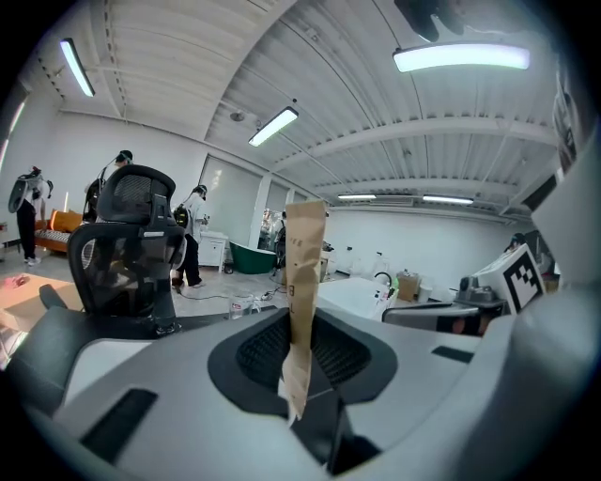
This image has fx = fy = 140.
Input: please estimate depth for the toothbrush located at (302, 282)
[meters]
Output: ~0.09 m
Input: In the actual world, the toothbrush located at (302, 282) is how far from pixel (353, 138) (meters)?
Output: ~2.62 m
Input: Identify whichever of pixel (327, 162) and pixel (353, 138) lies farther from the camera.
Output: pixel (327, 162)
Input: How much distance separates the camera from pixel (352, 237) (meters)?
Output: ~4.89 m
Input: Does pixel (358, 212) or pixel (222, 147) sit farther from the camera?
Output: pixel (358, 212)
